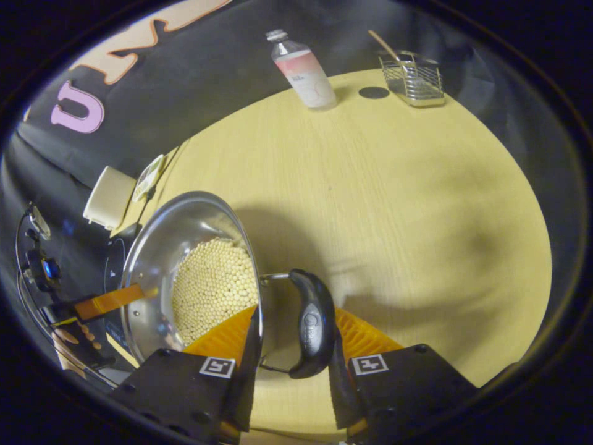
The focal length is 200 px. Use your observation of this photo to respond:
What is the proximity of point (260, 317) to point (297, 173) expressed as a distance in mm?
205

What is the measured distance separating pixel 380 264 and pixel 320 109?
29.1 centimetres

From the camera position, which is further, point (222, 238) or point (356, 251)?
point (222, 238)

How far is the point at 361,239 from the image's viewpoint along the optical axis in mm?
189

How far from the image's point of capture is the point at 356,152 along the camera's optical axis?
232 mm

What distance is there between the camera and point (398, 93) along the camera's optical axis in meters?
0.221

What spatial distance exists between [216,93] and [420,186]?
498mm

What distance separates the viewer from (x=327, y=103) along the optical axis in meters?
0.276

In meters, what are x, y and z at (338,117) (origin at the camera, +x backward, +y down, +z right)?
(-0.272, -0.191, 0.069)

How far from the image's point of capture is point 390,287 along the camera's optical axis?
158 millimetres

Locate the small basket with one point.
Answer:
(411, 77)

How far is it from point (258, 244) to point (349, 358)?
18.8 centimetres

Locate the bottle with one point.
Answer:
(304, 71)

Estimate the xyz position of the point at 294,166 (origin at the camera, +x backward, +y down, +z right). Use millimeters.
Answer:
(-266, -88, -3)

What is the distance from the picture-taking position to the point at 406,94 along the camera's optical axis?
202 mm

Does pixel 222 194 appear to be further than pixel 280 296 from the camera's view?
Yes

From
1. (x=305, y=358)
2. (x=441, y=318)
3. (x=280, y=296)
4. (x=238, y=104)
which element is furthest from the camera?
(x=238, y=104)

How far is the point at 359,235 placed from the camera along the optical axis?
191 mm

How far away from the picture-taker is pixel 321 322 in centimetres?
9.5
